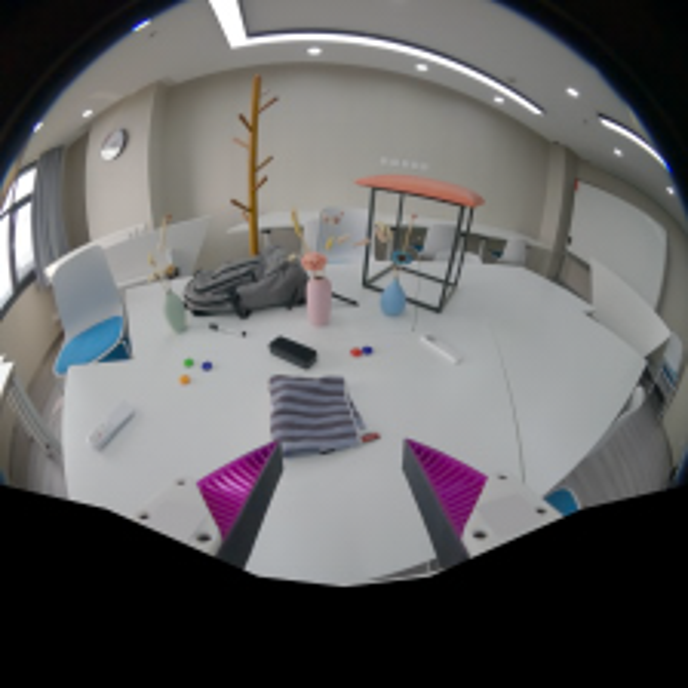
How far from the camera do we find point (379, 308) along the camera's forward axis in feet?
3.18

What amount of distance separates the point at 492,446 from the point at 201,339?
85.1 centimetres

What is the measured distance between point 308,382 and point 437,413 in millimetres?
302

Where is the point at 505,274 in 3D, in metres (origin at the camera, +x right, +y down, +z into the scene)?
(1.058, -0.448, 1.501)

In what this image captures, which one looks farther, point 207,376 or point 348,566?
point 207,376

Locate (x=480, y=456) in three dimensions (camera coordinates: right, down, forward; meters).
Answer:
(0.286, 0.238, 0.476)

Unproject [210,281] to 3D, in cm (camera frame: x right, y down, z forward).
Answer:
(-47.0, -21.8, 84.5)

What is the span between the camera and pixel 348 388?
2.068 ft

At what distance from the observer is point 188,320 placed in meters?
0.84

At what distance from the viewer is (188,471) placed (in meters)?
0.41

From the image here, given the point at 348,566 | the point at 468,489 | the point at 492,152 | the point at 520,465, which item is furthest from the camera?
the point at 492,152

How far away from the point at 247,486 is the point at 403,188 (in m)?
0.88

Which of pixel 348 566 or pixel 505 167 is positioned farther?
pixel 505 167

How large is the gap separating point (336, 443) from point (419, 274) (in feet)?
3.30

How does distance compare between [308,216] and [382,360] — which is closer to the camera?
[382,360]

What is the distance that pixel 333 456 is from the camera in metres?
0.48

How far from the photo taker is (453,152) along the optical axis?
2435 mm

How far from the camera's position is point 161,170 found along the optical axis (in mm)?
1811

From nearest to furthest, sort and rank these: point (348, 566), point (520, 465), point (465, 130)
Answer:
point (348, 566)
point (520, 465)
point (465, 130)

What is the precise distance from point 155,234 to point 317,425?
1636mm

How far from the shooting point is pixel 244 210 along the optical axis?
1176 mm

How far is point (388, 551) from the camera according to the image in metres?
0.33

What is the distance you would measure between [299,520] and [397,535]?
16.4 centimetres
